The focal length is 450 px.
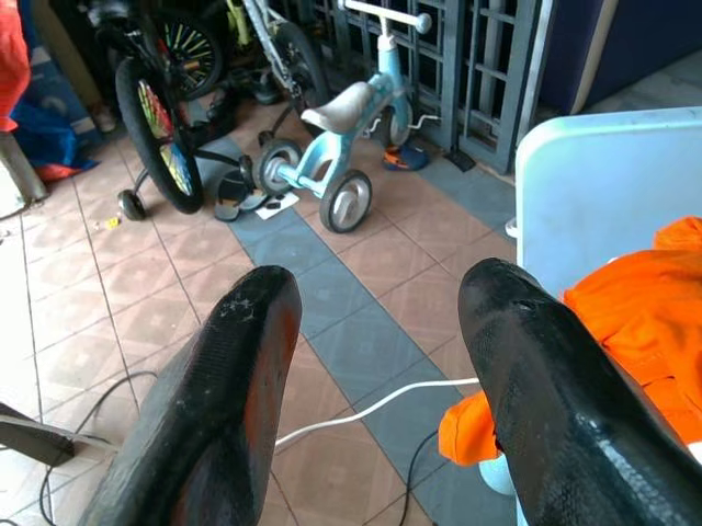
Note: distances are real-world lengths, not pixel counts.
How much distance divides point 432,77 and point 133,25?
88.1 cm

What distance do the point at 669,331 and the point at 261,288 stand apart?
0.218 m

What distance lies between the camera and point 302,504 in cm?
82.0

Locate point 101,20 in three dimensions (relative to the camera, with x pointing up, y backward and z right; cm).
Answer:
(65.6, -118.8, -68.4)

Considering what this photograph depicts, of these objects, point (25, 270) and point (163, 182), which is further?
point (25, 270)

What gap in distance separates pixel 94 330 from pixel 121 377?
181 mm

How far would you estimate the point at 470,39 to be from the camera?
1.151 metres

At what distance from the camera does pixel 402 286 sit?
1073 mm

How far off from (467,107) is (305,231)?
1.897 feet

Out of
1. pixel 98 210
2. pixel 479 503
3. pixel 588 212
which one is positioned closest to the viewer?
pixel 588 212

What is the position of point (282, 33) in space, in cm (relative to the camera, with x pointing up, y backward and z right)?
(71.8, -138.1, -22.5)

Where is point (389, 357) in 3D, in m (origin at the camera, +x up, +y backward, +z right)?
(-0.208, -0.963, 0.078)

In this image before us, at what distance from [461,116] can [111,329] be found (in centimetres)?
111.4

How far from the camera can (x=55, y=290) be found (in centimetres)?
122.0

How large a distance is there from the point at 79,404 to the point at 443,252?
920 mm

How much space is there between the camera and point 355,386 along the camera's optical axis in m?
0.934

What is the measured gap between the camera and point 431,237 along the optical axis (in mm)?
1158

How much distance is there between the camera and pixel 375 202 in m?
1.273

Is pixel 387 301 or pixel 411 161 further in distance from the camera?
pixel 411 161

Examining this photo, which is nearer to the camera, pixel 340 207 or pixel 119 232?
pixel 340 207

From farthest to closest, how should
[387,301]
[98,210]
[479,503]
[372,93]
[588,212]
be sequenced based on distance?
[98,210], [372,93], [387,301], [479,503], [588,212]

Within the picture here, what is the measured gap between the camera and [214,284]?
115.6cm

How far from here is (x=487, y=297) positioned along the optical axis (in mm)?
83
